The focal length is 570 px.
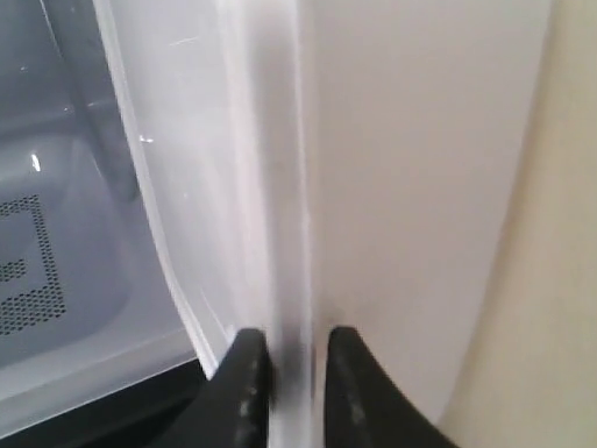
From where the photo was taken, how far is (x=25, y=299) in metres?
0.34

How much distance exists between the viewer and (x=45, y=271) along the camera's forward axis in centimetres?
36.3

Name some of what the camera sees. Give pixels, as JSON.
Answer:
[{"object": "white plastic container", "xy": [414, 136]}]

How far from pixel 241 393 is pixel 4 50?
423 mm

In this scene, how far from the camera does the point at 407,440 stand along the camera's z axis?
0.252 feet

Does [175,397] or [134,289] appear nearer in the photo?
[175,397]

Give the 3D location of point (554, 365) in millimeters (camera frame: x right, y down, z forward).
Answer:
(61, 34, 139)

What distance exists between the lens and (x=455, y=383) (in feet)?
0.58

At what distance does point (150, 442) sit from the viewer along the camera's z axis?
0.840ft

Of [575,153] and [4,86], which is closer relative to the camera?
[575,153]

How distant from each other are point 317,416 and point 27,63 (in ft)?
1.33

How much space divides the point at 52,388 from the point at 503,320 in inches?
8.21

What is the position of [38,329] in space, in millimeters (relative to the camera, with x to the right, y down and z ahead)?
(-146, 59, 324)

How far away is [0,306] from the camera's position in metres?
0.34

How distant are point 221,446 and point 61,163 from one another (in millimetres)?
409

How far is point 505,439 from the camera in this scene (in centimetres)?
16.8

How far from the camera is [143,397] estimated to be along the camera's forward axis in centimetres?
26.6
